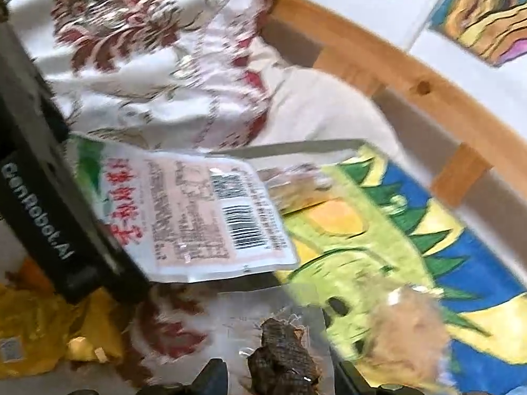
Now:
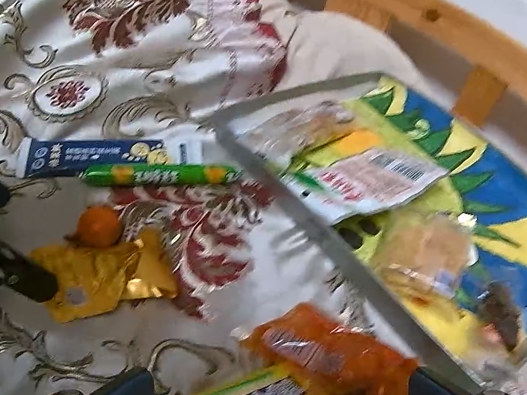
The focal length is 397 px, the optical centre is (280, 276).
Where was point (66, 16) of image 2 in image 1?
[52, 24]
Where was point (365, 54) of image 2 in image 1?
[348, 119]
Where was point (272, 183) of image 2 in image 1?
hidden
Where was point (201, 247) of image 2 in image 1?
[157, 310]
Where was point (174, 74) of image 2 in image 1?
[151, 110]
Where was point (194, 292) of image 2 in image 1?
[143, 360]
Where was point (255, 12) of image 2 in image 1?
[244, 59]
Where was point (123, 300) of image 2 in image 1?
[63, 360]
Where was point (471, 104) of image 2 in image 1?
[450, 184]
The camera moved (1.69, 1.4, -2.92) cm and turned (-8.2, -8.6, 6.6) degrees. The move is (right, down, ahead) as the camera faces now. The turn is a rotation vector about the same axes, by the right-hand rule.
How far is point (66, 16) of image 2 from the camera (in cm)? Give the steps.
In image 1: (52, 24)
Lens distortion: too large to triangulate
Estimated depth ≈ 33.3 cm
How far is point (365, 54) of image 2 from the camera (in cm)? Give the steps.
In image 1: (348, 119)
Lens distortion: too large to triangulate
Estimated depth ≈ 45.8 cm
